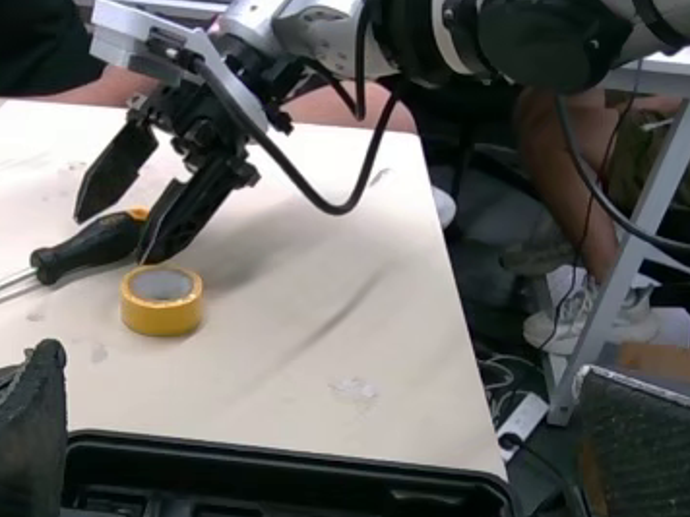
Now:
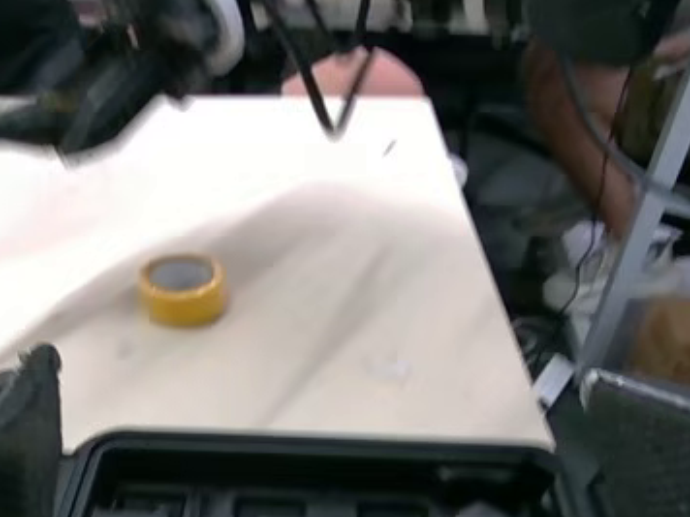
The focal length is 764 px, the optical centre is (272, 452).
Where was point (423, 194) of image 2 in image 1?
[404, 226]
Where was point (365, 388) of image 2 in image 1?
[330, 408]
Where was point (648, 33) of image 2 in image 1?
moved
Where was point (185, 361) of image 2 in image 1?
[158, 369]
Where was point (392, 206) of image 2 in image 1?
[373, 235]
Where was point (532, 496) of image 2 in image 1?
out of view
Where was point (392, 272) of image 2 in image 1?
[367, 298]
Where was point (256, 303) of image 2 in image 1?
[233, 318]
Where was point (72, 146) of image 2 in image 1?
moved
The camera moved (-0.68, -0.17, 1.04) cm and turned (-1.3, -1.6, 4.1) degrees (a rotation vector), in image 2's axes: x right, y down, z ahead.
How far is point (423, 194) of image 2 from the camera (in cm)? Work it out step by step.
Match in image 1: (404, 226)
Lens distortion: small
Corrected for the turn = (404, 226) rotated by (1.3, 1.6, -4.1) degrees = (410, 196)
Parallax in x = 410 − 423 = -13 px
Pixels from centre = 410 − 272 = 138 px
Depth = (focal length × move right − pixels from centre × move ahead) ÷ parallax = (764 × (-0.68) − 138 × 1.04) ÷ (-13) = (-519.52 − 143.52) ÷ (-13) = -663.04 ÷ (-13) = 51.0 cm
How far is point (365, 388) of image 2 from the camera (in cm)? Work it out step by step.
Match in image 1: (330, 408)
Lens distortion: small
Corrected for the turn = (330, 408) rotated by (1.3, 1.6, -4.1) degrees = (348, 386)
Parallax in x = 348 − 365 = -17 px
Pixels from centre = 348 − 272 = 76 px
Depth = (focal length × move right − pixels from centre × move ahead) ÷ parallax = (764 × (-0.68) − 76 × 1.04) ÷ (-17) = (-519.52 − 79.04) ÷ (-17) = -598.56 ÷ (-17) = 35.2 cm
